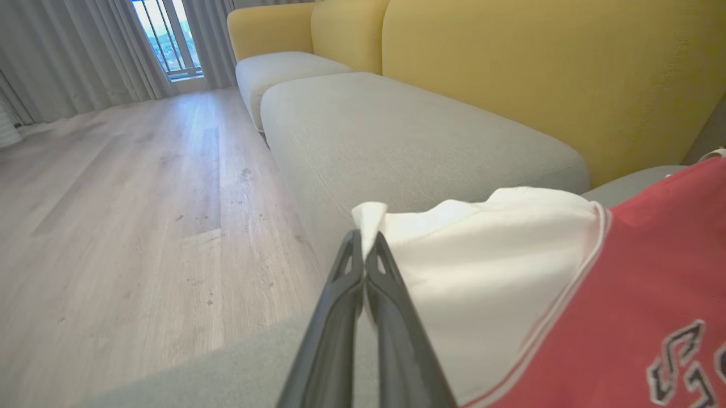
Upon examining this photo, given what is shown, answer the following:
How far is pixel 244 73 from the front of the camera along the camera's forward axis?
5.417 feet

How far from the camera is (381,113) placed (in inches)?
28.91

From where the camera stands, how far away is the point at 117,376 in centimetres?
58.0

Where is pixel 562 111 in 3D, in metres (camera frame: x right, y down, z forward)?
(0.468, -0.245, 0.632)

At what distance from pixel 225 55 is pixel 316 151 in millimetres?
2925

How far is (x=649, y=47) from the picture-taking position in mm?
465

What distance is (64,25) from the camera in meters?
2.16

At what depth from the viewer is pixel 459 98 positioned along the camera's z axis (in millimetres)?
928

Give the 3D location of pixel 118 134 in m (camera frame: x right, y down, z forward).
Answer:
(-1.736, -0.584, 1.903)

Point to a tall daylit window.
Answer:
(167, 36)

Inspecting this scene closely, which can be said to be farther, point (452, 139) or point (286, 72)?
point (286, 72)

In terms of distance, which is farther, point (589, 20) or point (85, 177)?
point (85, 177)

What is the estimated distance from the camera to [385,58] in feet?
4.29

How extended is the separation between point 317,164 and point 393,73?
0.91 metres

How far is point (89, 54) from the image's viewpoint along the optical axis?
233.1cm

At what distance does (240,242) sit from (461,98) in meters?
0.88

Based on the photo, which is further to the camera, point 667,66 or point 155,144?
point 155,144

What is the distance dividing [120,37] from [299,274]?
314.3cm
